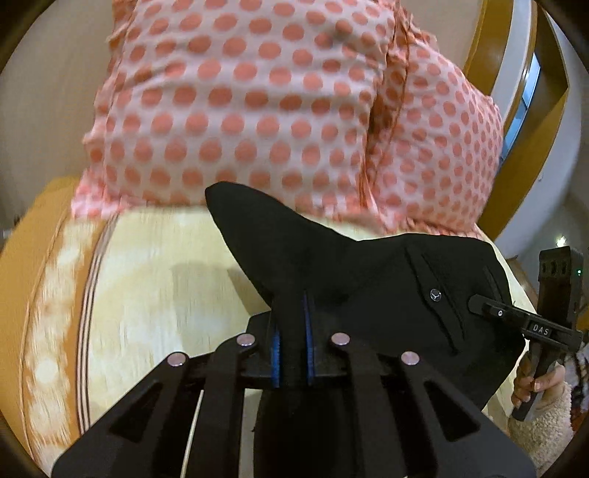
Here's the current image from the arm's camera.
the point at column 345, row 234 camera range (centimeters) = 34
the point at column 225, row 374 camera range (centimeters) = 6
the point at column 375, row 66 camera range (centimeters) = 26
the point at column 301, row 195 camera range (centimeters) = 32
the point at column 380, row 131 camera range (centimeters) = 39
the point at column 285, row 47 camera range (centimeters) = 21
